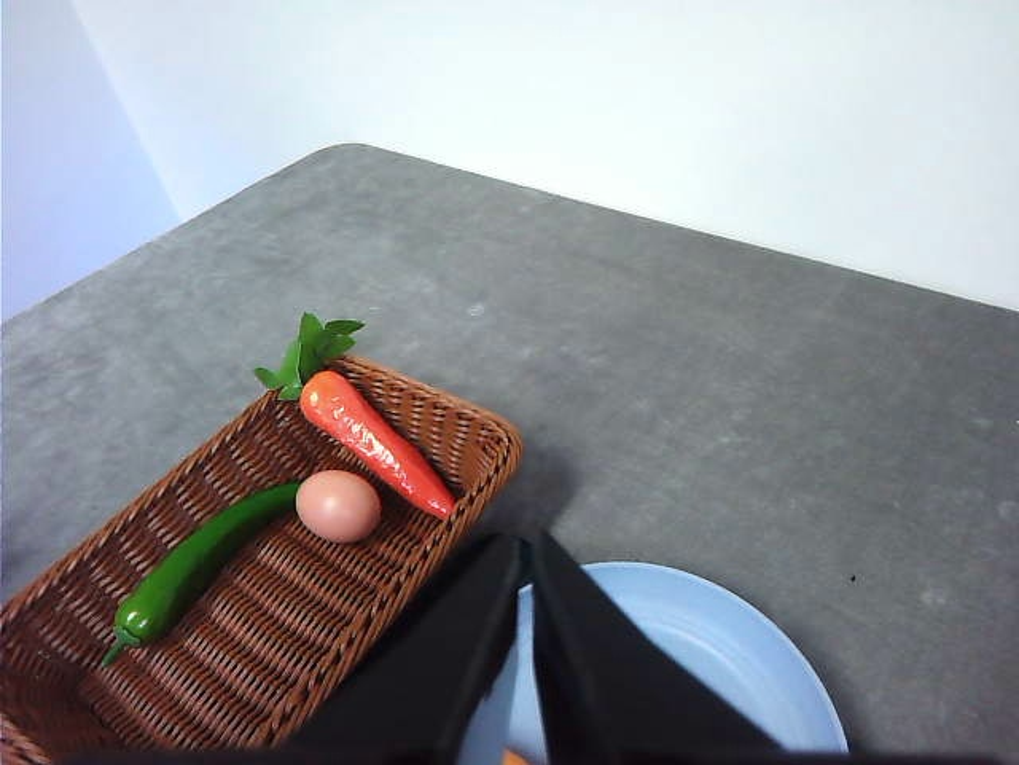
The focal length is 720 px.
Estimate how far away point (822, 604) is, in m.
0.405
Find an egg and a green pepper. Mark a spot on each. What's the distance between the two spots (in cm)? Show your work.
Egg: at (338, 502), depth ≈ 44.0 cm
Green pepper: at (161, 598), depth ≈ 40.8 cm
Gap in the image plane ≈ 10.3 cm
Depth gap = 44.0 − 40.8 = 3.2 cm
Total distance = √(gap in the image plane² + depth gap²) = √(10.3² + 3.2²) = 10.8 cm
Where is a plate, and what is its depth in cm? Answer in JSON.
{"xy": [734, 649], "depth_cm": 37.3}
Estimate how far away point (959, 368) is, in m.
0.525
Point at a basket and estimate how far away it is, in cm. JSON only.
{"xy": [292, 614], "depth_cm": 43.0}
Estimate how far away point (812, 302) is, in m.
0.604
